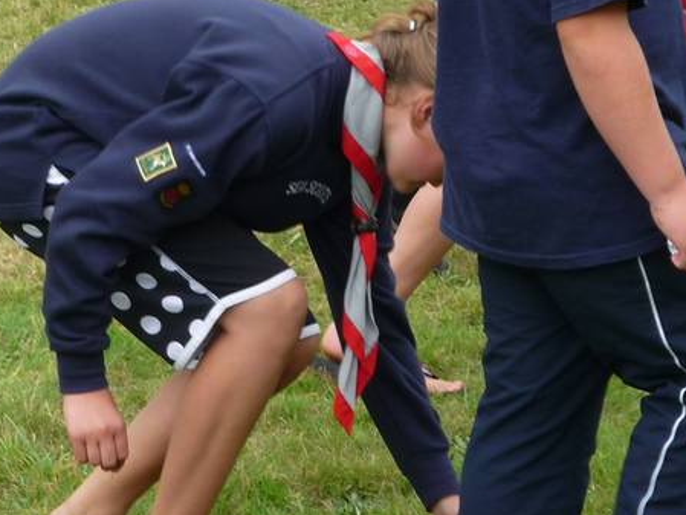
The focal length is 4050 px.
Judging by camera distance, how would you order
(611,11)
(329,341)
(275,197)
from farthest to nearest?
(329,341) > (275,197) > (611,11)

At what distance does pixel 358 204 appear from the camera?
6441 millimetres

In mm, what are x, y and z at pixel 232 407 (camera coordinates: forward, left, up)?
(6585, 179, -243)

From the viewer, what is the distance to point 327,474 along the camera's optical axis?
314 inches

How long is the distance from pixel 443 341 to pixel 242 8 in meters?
2.99

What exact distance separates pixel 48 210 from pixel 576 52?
1379mm

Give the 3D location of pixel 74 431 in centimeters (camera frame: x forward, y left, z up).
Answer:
(630, 42, -27)

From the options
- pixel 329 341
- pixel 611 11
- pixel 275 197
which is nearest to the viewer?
pixel 611 11

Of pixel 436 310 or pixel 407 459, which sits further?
pixel 436 310

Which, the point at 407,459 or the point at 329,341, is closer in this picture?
the point at 407,459

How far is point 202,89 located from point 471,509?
760 millimetres

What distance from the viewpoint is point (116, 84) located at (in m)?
6.43

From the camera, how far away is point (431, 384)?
8836 mm

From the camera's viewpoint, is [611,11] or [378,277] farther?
[378,277]

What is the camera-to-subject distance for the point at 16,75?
21.7 ft

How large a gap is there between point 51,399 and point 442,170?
2476 millimetres

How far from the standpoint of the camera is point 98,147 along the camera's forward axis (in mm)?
6501

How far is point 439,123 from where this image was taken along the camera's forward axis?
232 inches

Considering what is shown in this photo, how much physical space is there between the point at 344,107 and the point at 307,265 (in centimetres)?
418

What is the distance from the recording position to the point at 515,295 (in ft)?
19.6

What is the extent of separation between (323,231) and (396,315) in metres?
0.20

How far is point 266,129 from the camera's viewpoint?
238 inches

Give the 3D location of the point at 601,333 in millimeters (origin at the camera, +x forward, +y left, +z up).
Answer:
(5817, -370, -109)
